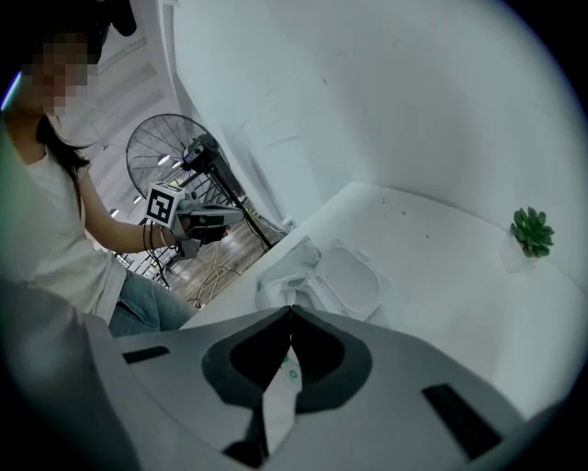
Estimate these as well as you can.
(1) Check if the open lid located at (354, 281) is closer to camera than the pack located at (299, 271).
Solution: yes
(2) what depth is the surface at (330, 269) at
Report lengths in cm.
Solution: approx. 15.8 centimeters
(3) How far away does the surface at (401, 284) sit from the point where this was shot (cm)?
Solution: approx. 14.7 centimeters
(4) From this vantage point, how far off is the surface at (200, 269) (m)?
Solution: approx. 1.654 meters
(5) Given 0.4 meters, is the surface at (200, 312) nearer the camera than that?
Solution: yes
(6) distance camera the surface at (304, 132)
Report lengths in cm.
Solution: approx. 34.8 centimeters
